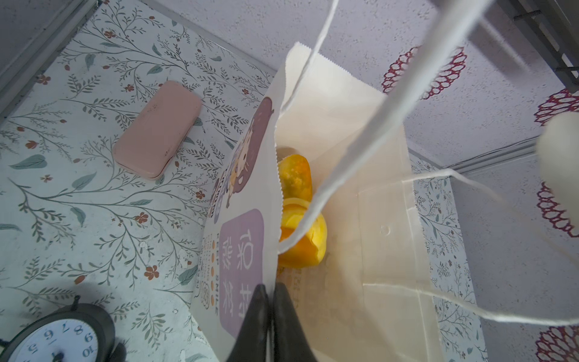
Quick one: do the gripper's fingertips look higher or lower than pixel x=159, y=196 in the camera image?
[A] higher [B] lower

[B]

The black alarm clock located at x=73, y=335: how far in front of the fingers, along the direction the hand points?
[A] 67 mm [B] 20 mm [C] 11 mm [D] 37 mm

[A]

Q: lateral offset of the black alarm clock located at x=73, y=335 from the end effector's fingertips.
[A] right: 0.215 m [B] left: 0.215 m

[B]

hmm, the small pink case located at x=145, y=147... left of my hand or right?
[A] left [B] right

[A]

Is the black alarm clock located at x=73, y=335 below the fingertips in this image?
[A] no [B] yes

[B]

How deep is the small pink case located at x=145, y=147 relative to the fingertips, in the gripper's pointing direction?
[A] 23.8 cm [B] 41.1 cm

[A]

